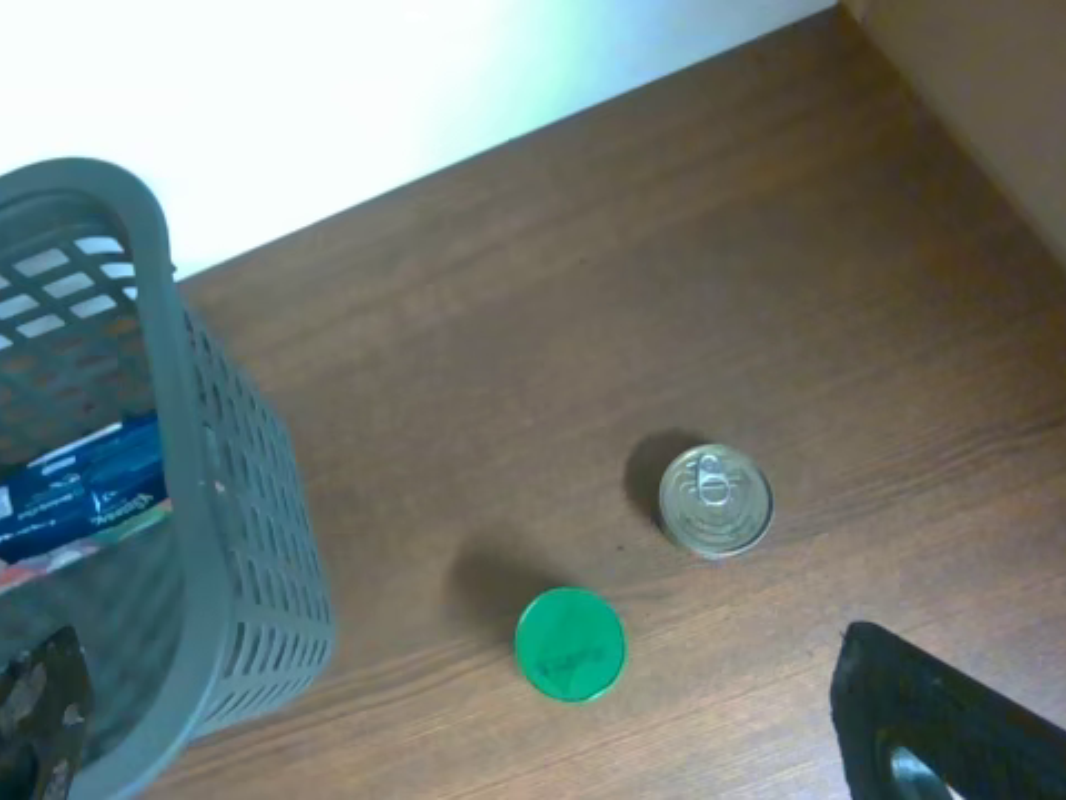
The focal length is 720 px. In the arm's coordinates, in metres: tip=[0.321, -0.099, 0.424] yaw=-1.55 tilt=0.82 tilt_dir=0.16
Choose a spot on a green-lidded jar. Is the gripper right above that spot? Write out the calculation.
Green-lidded jar: at (569, 645)
Spot straight below the gripper: (563, 683)
Gap right in the picture ≈ 0.003 m
Gap up in the picture ≈ 0.021 m
Picture right, in the arm's axes = (cos(yaw), sin(yaw)) = (cos(-1.55), sin(-1.55)) = (0.021, -1.000)
Picture up, in the arm's axes = (-sin(yaw), cos(yaw)) = (1.000, 0.021)
Move = gap right · picture right + gap up · picture up = 0.003 · (0.021, -1.000) + 0.021 · (1.000, 0.021) = (0.021, -0.003) m
New position = tip + move = (0.321, -0.099) + (0.021, -0.003) = (0.342, -0.102) m
Distance to move = √(0.021² + (-0.003)²) = 0.021 m
Lined up (within 0.02 m)? 0.021 ≥ 0.02, so no
